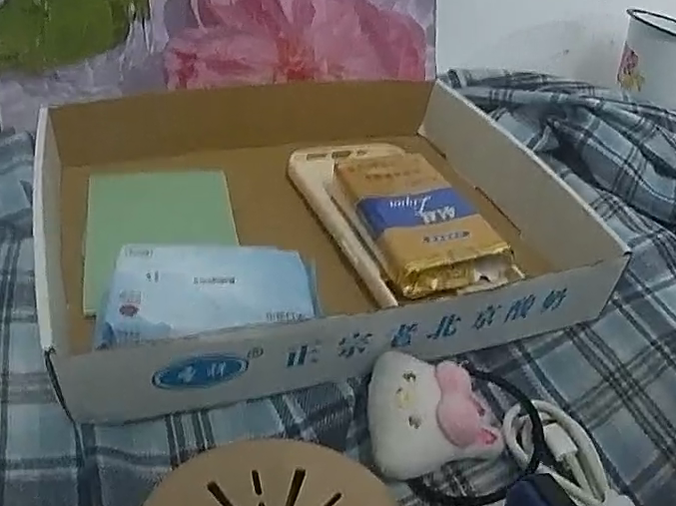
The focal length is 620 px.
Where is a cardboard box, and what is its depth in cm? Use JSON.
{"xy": [243, 133], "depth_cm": 34.0}
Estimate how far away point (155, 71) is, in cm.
35.8
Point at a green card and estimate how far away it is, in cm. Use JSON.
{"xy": [132, 206], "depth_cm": 28.4}
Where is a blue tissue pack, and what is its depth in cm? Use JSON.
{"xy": [165, 290], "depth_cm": 21.6}
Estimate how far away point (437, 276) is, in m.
0.253
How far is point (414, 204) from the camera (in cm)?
27.6
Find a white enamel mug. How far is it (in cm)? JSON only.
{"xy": [670, 61], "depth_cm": 39.2}
